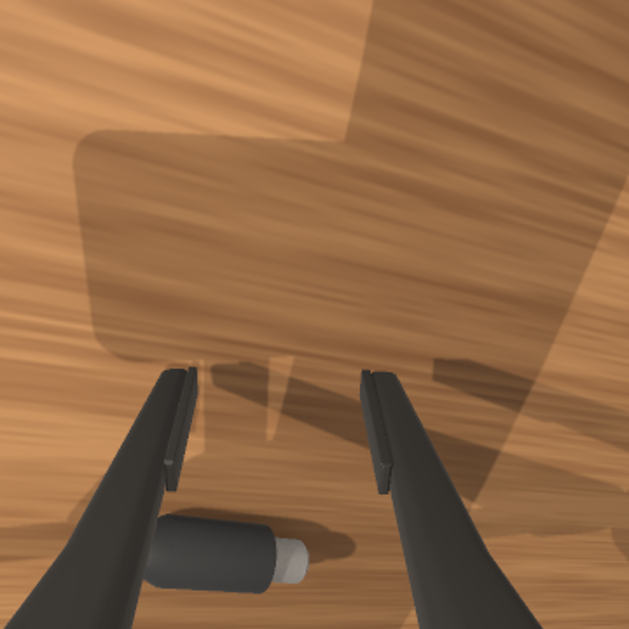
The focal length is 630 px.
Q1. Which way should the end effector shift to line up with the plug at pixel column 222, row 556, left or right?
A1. My answer: left.

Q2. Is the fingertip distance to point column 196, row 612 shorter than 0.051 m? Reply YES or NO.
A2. NO

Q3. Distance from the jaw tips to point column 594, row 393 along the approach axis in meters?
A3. Something like 0.047 m.

